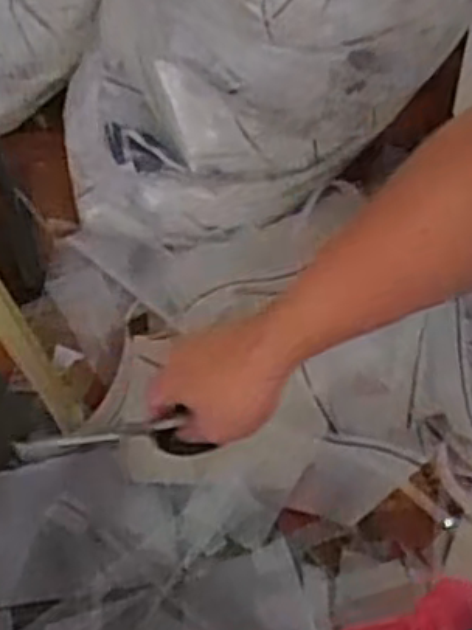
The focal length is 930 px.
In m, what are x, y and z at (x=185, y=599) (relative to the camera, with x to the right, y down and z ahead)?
(-0.057, 0.325, 1.096)

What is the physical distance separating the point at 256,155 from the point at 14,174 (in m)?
0.500

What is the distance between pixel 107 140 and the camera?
1.271 meters

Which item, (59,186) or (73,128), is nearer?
(73,128)

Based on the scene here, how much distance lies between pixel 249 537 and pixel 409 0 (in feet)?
2.199

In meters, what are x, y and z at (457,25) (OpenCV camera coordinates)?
(0.283, -0.370, 1.161)

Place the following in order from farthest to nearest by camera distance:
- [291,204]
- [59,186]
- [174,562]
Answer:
[59,186] > [291,204] > [174,562]

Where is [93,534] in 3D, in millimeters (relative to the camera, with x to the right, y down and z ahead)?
(-169, 259, 1133)

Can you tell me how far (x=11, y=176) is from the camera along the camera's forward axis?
152.6 cm

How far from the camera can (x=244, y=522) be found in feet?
3.803

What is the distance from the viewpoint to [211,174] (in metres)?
1.243

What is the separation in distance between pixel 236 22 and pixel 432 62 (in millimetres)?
275

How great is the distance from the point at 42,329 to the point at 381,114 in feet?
1.818

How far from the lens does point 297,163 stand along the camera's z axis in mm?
1248

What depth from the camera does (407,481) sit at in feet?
3.728

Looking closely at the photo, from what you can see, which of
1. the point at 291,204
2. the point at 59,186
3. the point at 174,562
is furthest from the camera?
the point at 59,186

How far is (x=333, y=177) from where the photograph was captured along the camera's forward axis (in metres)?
1.341

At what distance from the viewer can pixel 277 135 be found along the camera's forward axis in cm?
118.9

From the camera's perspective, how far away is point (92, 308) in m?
1.289

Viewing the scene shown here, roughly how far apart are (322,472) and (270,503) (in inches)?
3.00

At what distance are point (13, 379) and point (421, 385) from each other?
0.530 metres

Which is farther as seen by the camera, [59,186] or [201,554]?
[59,186]

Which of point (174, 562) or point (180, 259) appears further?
point (180, 259)
